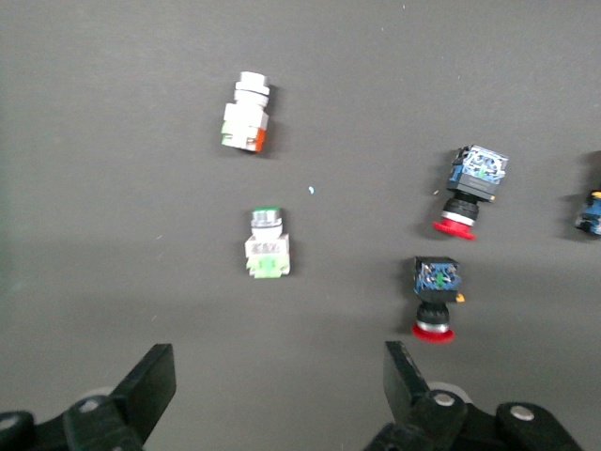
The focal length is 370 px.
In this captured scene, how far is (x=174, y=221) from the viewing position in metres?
0.357

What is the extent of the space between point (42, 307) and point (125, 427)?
371 millimetres

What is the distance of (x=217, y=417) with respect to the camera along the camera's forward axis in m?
0.395

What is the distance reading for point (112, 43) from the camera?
328 mm

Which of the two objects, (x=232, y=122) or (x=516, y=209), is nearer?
(x=232, y=122)

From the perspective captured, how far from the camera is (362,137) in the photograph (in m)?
0.333

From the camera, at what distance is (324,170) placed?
0.341 meters

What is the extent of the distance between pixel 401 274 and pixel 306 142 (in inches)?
6.16

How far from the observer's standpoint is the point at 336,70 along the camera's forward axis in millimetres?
323

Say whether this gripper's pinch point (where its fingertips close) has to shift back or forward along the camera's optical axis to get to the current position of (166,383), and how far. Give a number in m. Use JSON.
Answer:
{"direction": "back", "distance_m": 0.022}

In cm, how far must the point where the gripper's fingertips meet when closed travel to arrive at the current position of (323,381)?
23.9

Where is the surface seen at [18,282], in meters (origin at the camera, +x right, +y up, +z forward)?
(-0.297, -0.055, 0.376)

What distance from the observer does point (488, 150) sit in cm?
30.5

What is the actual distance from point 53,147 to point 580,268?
0.520 metres

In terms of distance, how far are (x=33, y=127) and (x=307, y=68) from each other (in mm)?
267

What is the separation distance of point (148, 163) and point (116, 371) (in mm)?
227

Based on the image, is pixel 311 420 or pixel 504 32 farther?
pixel 311 420

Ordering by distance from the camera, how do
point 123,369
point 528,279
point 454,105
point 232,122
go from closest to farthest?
1. point 232,122
2. point 454,105
3. point 528,279
4. point 123,369

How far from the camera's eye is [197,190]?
13.78 inches

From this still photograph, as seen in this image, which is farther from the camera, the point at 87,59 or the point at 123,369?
the point at 123,369

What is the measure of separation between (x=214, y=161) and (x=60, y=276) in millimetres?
204

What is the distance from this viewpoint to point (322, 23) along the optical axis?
0.317 meters

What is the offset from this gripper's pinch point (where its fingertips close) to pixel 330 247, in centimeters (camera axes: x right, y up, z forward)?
(3.6, 4.5, 19.0)

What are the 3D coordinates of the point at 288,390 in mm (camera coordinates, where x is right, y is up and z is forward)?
(-15, -171, 385)

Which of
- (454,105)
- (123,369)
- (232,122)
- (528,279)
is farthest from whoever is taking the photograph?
(123,369)

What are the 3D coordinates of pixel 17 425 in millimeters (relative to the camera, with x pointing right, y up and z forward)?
(-77, -52, 97)

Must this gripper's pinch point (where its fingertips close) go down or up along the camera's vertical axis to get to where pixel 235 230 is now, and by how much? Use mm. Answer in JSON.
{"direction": "up", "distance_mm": 61}
